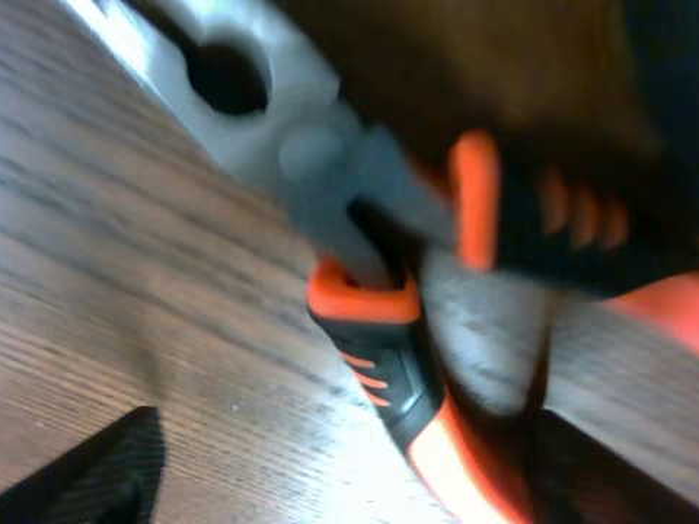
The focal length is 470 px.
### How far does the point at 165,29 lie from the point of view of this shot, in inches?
2.7 in

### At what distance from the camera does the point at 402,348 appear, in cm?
7.5 cm

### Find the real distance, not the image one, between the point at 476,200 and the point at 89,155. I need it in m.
0.066 m

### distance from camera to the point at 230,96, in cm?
7.4 cm

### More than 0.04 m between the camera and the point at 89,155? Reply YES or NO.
YES

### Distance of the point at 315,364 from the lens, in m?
0.098 m

